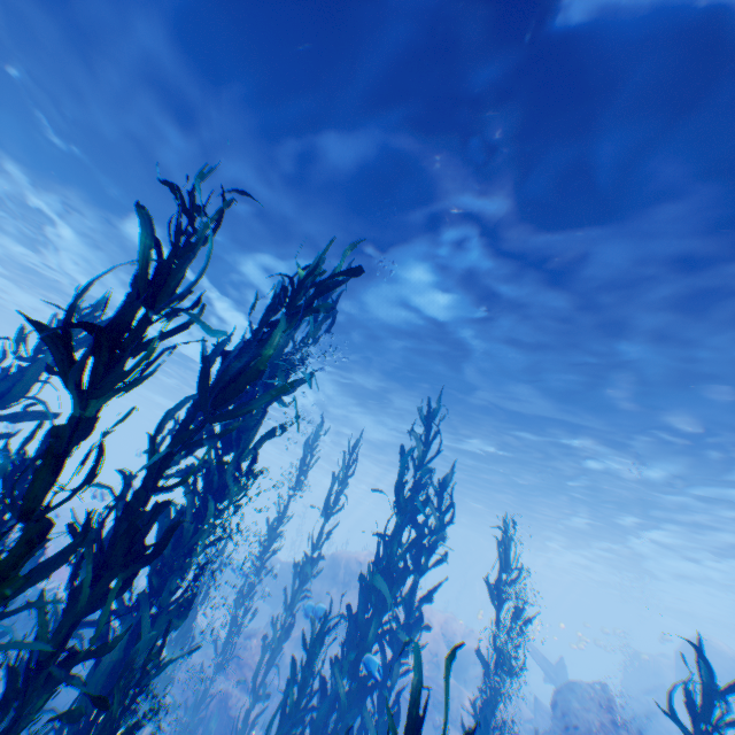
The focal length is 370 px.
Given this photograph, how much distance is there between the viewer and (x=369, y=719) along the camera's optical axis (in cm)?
629

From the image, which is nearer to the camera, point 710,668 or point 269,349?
point 269,349

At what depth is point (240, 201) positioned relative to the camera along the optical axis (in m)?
10.4

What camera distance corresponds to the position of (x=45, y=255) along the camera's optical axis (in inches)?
748

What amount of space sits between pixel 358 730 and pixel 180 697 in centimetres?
808

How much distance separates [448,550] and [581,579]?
742 inches

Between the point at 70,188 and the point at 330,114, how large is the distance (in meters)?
11.2

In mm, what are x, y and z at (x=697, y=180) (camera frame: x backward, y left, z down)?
(-6074, -5457, -3085)

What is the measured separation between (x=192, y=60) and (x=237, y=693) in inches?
626

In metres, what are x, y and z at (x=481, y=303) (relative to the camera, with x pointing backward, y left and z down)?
(-10.47, -3.26, -1.82)

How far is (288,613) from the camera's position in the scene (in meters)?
8.47

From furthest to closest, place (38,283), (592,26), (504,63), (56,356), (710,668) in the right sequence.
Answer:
1. (38,283)
2. (504,63)
3. (592,26)
4. (710,668)
5. (56,356)

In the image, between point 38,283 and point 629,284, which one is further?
point 38,283

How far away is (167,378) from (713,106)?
38124 millimetres

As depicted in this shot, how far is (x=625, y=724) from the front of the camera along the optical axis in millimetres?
10898

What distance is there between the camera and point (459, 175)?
743 centimetres

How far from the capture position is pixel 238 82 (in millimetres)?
7398

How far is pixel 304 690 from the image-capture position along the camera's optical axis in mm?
5609

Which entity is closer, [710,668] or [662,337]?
[710,668]

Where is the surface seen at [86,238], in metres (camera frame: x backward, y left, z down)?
(-15.67, 11.97, -5.51)

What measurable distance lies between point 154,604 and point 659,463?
17.8 metres

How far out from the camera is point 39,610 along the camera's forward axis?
2.54 meters

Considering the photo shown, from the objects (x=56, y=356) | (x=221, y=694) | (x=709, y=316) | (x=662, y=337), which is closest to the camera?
(x=56, y=356)
